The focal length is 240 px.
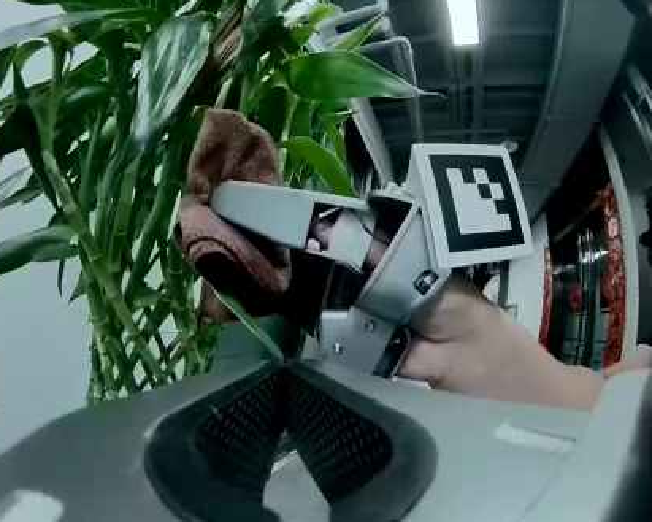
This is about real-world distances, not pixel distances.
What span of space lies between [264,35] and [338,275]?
0.22 m

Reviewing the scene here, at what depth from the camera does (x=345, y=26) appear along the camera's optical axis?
140.2 cm

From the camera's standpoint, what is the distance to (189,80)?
0.388 feet

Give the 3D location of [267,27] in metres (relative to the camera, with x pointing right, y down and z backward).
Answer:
(-0.044, -0.211, -0.156)

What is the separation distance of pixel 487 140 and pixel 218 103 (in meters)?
3.29

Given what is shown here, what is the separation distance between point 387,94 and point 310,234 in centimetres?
14.7

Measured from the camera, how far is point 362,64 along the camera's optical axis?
18.2 centimetres

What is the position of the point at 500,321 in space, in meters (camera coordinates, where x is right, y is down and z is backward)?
(0.103, 0.036, -0.128)

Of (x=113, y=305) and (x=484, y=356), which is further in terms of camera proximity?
(x=113, y=305)

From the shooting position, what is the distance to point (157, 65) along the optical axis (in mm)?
105

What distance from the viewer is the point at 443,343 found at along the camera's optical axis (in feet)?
0.43

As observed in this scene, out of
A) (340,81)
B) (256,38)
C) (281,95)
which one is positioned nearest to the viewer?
(256,38)

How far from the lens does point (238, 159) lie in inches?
5.58

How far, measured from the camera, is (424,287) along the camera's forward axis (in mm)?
109

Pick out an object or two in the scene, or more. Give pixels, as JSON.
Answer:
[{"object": "narrow leaf", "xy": [248, 329]}]

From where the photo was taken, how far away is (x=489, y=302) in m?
0.13

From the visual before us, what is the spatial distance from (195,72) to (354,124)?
2.08m

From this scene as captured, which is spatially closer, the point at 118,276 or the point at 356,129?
the point at 118,276
